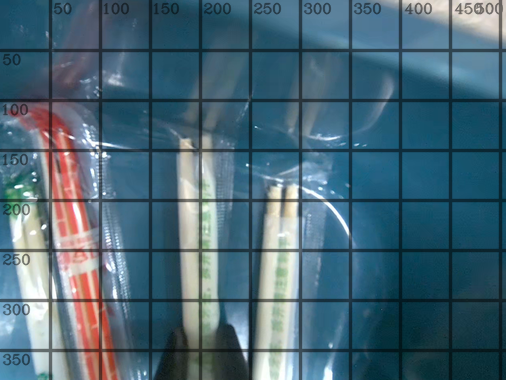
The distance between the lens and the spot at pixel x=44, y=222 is 7.4 cm.
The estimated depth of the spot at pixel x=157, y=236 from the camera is 8.6 cm.
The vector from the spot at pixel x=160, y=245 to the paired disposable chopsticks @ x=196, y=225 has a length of 1.5 cm.
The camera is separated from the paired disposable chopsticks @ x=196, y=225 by 8.6 cm.
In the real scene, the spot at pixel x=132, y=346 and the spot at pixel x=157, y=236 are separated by 3.6 cm, point to point.
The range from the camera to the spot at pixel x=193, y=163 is 8.6 cm.
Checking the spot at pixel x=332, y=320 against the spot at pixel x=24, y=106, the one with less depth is the spot at pixel x=24, y=106.
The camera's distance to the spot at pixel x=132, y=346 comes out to 8.6 cm.
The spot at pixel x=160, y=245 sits 8.7 cm from the camera.
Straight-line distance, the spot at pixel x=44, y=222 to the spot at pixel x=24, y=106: 3.3 cm.
